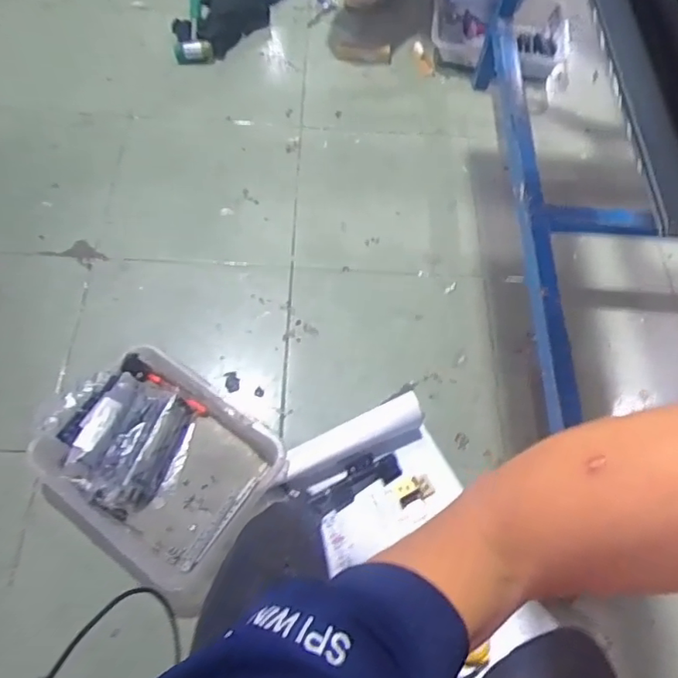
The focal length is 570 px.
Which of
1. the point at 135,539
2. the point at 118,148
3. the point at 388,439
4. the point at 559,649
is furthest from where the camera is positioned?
the point at 118,148

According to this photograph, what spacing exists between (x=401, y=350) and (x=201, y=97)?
2.263 feet

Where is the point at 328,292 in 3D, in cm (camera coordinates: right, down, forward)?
(-2.0, -9.1, 110.8)

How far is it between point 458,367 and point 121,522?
0.624 meters

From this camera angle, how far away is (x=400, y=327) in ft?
3.558

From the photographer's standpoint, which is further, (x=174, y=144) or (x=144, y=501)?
(x=174, y=144)

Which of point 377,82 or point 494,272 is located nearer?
point 494,272

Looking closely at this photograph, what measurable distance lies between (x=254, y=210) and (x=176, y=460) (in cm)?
53.7

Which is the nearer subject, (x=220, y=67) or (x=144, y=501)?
(x=144, y=501)

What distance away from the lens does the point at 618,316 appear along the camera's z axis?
1.140m

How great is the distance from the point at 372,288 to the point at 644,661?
747mm

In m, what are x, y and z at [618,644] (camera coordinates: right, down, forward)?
(0.415, 0.453, 0.849)

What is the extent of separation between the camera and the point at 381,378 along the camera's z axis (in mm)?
1041

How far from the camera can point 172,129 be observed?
1175 millimetres

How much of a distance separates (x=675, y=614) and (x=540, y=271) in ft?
1.867

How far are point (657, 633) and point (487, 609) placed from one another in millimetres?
811

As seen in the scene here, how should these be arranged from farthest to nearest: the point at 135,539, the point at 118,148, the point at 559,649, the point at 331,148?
the point at 331,148, the point at 118,148, the point at 135,539, the point at 559,649

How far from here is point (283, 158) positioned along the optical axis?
3.991 feet

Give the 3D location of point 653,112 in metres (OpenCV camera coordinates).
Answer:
(0.133, -0.096, 0.242)

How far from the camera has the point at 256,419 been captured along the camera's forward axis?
956 millimetres

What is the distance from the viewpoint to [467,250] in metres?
1.206

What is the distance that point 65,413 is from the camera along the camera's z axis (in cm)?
80.7

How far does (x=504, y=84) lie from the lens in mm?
1294
